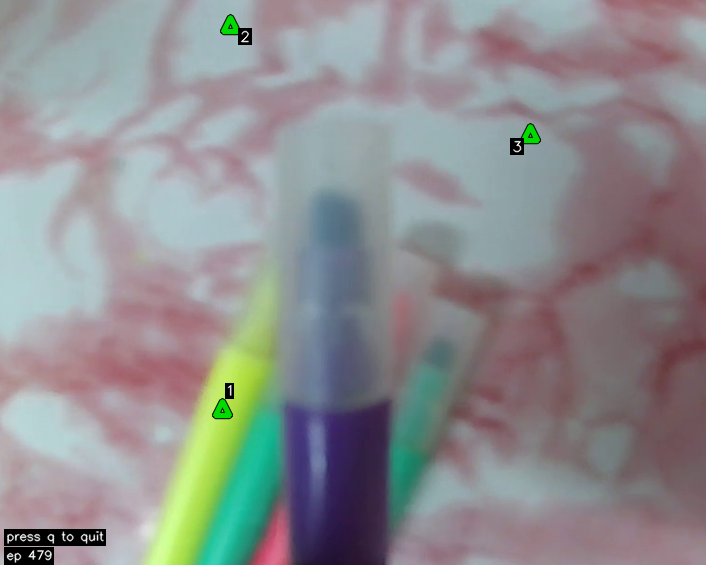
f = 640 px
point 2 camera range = 18.7 centimeters.
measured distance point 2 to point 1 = 11.8 centimeters.
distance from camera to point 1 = 16.0 centimeters.
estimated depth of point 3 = 15.5 centimeters.
